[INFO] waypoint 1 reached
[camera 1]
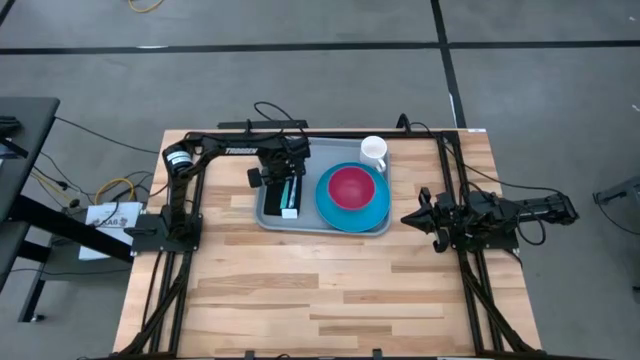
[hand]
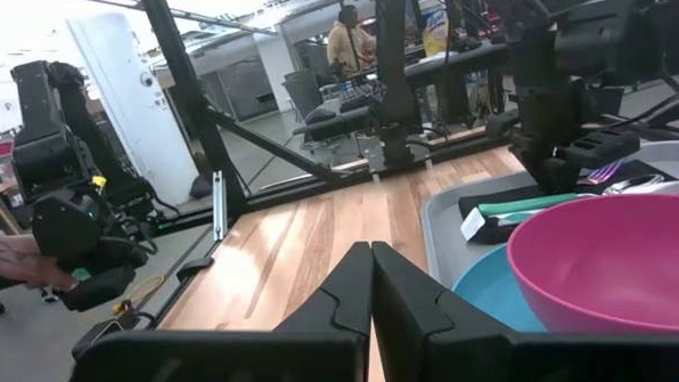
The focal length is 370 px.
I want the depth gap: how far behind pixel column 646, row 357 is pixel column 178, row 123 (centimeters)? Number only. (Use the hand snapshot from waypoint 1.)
418.3
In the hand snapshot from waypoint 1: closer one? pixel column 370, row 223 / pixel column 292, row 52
pixel column 370, row 223
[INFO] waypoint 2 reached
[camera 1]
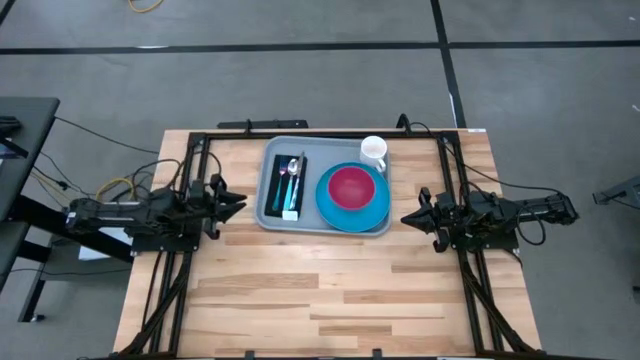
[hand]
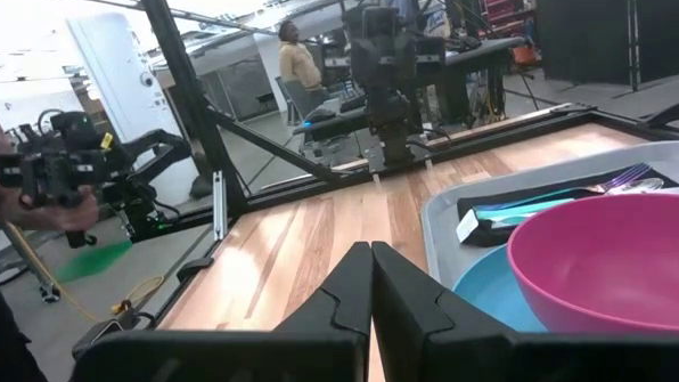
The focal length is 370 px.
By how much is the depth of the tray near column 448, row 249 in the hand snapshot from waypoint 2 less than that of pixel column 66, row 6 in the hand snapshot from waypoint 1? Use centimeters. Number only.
302.9
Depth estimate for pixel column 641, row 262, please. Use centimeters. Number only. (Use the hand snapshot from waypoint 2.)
27.0
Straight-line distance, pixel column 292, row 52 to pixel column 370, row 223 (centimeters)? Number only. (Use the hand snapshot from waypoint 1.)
475.5
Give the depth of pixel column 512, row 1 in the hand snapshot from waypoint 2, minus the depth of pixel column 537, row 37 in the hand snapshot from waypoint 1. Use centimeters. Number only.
416.2
